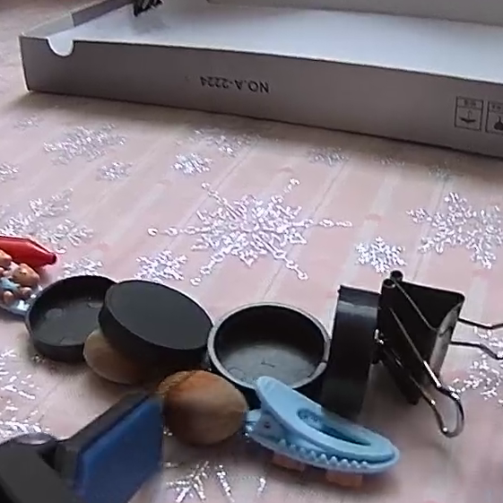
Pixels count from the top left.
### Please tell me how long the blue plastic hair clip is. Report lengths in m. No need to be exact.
Around 0.03 m

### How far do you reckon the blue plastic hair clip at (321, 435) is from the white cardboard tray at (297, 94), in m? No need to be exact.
Around 0.19 m

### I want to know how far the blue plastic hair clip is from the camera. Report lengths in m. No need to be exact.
Around 0.15 m

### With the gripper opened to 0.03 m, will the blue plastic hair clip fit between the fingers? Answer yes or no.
Yes

